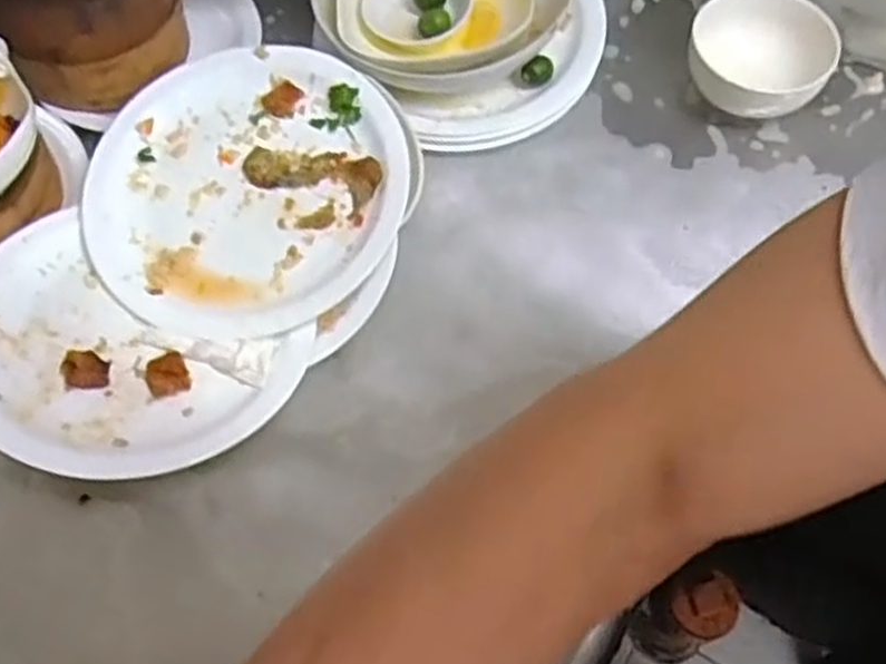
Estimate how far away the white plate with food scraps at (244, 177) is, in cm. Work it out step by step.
Edges: (81, 195), (411, 193)
True span ≈ 23.7 cm
Span in the image = √((411 - 81)² + (195 - 193)²) = 330 px
Focal length ≈ 900 px
Depth = focal length × true span / span in the image = 900 × 23.7 / 330 = 64.6 cm
